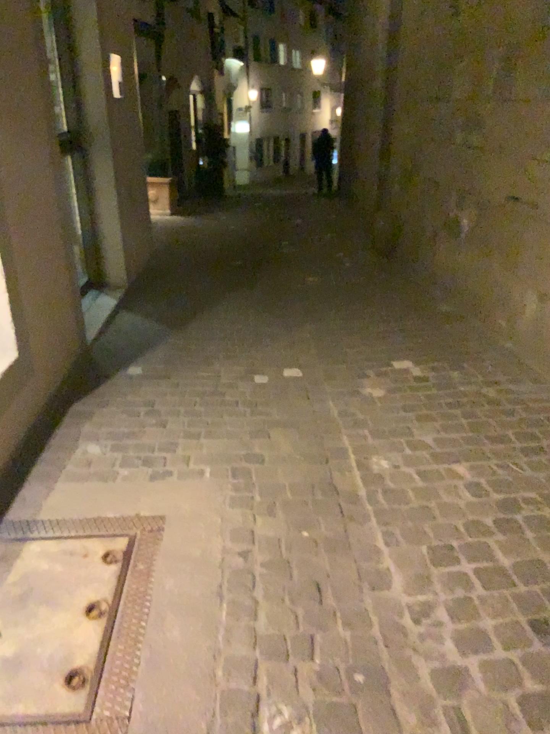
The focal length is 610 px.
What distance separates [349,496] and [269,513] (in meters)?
0.32

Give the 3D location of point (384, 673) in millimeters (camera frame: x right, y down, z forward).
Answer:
(280, 802, 1556)

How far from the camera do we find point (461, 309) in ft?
13.9

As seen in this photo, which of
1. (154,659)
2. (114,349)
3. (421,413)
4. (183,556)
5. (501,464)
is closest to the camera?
(154,659)

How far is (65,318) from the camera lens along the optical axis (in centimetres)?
304

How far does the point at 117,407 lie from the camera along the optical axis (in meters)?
2.91

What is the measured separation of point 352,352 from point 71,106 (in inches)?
81.2

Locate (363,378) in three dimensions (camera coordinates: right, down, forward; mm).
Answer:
(482, 104, 3268)

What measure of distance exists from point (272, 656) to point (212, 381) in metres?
1.77

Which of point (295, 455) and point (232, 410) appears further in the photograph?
point (232, 410)

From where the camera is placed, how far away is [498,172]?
3799 mm

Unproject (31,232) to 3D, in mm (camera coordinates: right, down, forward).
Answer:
(-1041, -544, 2623)

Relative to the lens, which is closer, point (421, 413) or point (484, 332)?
point (421, 413)

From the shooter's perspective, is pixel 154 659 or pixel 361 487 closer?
pixel 154 659

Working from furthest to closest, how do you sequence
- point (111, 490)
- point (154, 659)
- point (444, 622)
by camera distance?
point (111, 490), point (444, 622), point (154, 659)

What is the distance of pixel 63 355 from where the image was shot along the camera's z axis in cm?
297

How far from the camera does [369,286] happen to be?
4.97 m

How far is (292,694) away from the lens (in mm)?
1497

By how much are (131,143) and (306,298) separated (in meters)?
1.85

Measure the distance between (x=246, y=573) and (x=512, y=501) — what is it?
1.00 m

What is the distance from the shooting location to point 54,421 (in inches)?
109

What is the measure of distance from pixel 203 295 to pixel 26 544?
2940 millimetres

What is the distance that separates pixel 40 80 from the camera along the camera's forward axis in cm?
273
